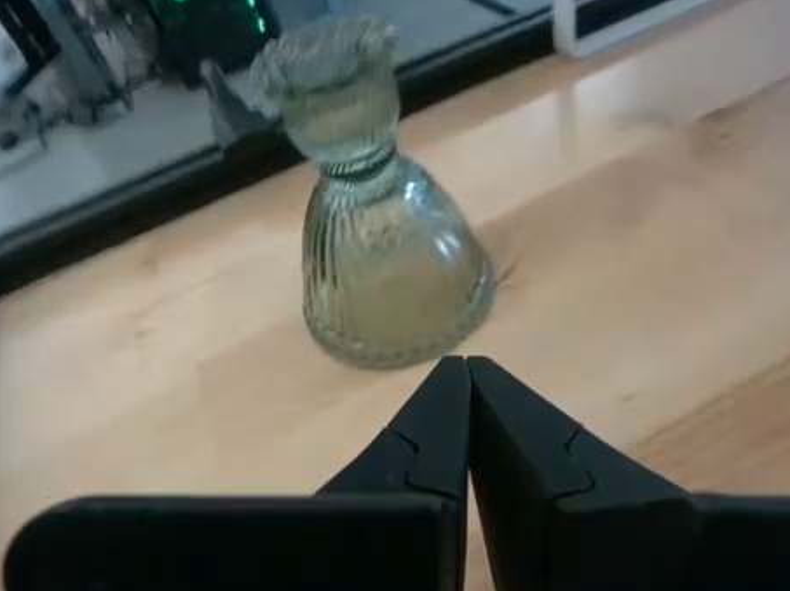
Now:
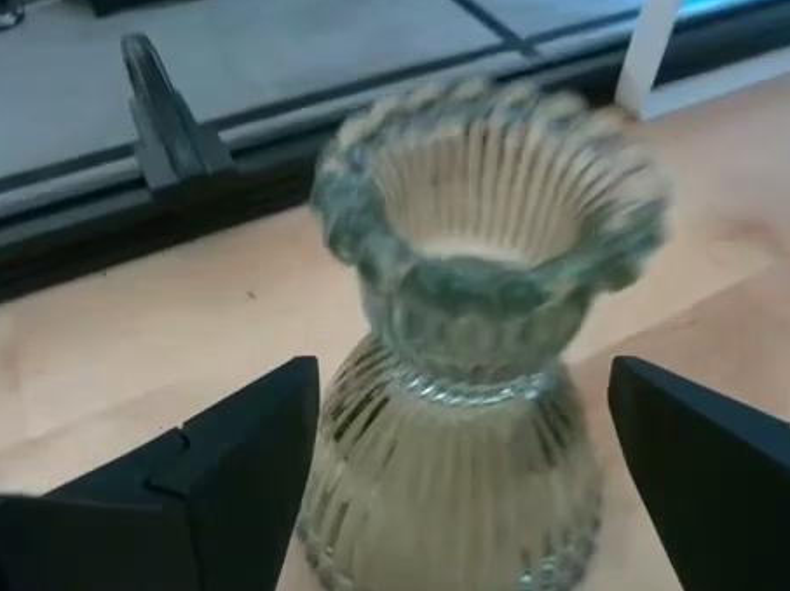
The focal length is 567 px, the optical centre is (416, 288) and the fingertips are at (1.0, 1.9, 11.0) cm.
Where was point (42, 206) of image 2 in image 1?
[152, 173]
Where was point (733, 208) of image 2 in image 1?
[638, 106]
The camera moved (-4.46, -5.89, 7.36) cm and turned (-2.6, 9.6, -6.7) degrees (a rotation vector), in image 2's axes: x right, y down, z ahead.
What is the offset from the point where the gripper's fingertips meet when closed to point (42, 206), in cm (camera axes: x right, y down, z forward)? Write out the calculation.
In image 1: (152, 173)
Lens distortion: small
With the camera's turn undone = (152, 173) rotated by (2.6, -9.6, 6.7) degrees = (41, 94)
Disparity in y = 94 - 206 = -112 px
Pixels from centre = 94 - 288 = -194 px
Depth = (focal length × move down - pixels from centre × move ahead) / disparity = (567 × (-5.89) - (-194) × 7.36) / (-112) = (-3339.63 - (-1427.84)) / (-112) = -1911.79 / (-112) = 17.1 cm
Right of the camera = (x - centre x) × depth / focal length = (42 - 416) × 17.1 / 567 = -11.3 cm
Down from the camera = (y - centre y) × depth / focal length = (206 - 288) × 17.1 / 567 = -2.5 cm
Offset = (right, down, depth) - fingertips = (-11.3, -2.5, 17.1) - (1.0, 1.9, 11.0) = (-12.3, -4.4, 6.1) cm
If I closed now, would that point be between the fingertips? no
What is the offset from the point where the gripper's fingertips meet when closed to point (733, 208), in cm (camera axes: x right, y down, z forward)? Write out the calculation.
In image 1: (638, 106)
Lens distortion: small
With the camera's turn undone = (638, 106) rotated by (2.6, -9.6, 6.7) degrees = (557, 108)
Disparity in x = 557 - 733 = -176 px
Pixels from centre = 557 - 416 = 141 px
Depth = (focal length × move right - pixels from centre × move ahead) / disparity = (567 × (-4.46) - 141 × 7.36) / (-176) = (-2528.82 - 1037.76) / (-176) = -3566.58 / (-176) = 20.3 cm
Right of the camera ≈ 11.5 cm
Down from the camera ≈ -2.9 cm
Offset = (right, down, depth) - fingertips = (11.5, -2.9, 20.3) - (1.0, 1.9, 11.0) = (10.5, -4.8, 9.3) cm
If I closed now, would that point be between the fingertips? no
